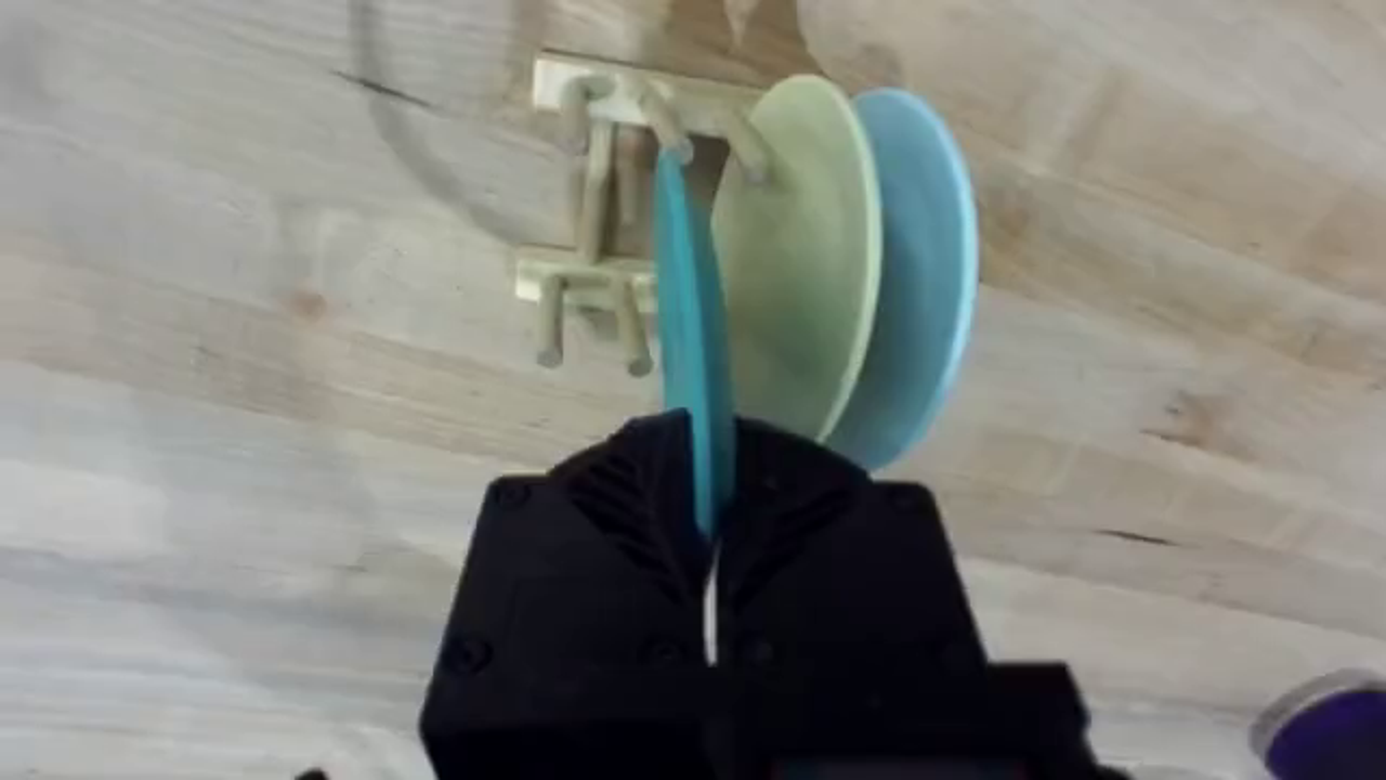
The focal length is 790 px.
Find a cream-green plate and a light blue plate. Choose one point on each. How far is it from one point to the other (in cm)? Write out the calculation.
Cream-green plate: pixel (795, 224), depth ≈ 22.4 cm
Light blue plate: pixel (925, 302), depth ≈ 20.7 cm
Difference in the image plane ≈ 4.0 cm
Depth difference = 22.4 - 20.7 = 1.7 cm
Total distance = sqrt(difference in the image plane^2 + depth difference^2) = sqrt(4.0^2 + 1.7^2) = 4.3 cm
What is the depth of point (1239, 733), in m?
0.528
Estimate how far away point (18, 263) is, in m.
0.268
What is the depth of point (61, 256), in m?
0.269
